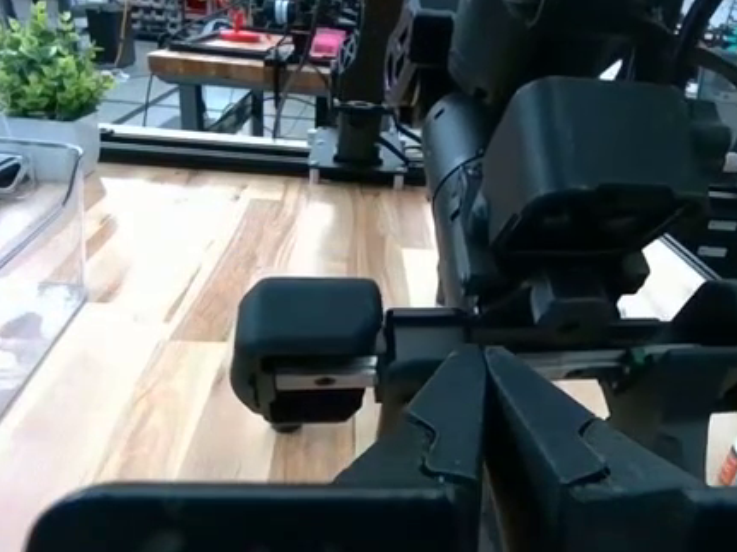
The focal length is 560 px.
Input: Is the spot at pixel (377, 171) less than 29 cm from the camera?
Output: No.
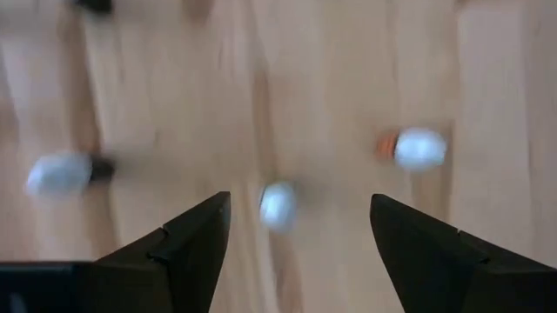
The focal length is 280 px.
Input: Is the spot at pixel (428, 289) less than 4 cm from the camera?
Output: No.
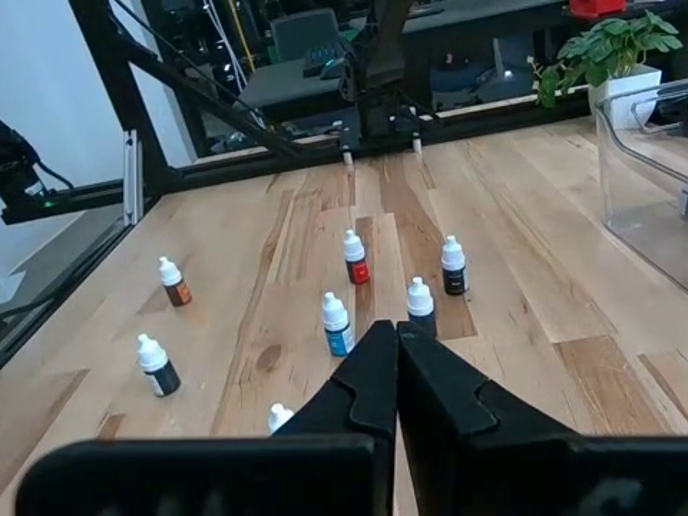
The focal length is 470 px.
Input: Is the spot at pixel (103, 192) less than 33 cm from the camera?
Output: No.
